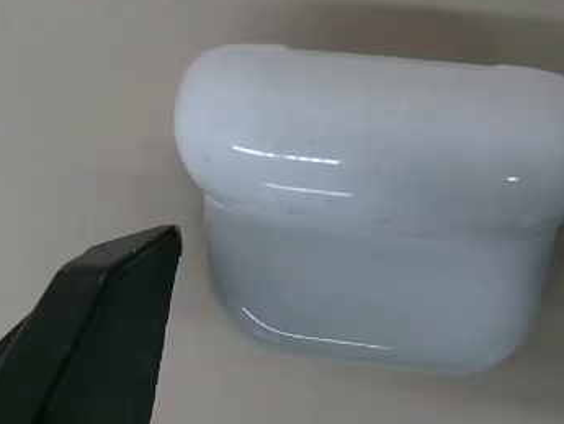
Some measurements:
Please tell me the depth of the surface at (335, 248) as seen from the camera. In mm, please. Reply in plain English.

Seen from the camera, the surface at (335, 248) lies at a depth of 90 mm.

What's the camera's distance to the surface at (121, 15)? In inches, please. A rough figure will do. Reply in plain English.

The surface at (121, 15) sits 4 in from the camera.

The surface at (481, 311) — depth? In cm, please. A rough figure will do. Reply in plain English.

The camera sees the surface at (481, 311) at a depth of 9 cm.

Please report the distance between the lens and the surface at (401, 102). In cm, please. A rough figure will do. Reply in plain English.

Relative to the camera, the surface at (401, 102) sits at a depth of 8 cm.

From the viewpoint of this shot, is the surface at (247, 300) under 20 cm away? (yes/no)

yes

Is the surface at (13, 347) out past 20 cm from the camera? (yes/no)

no

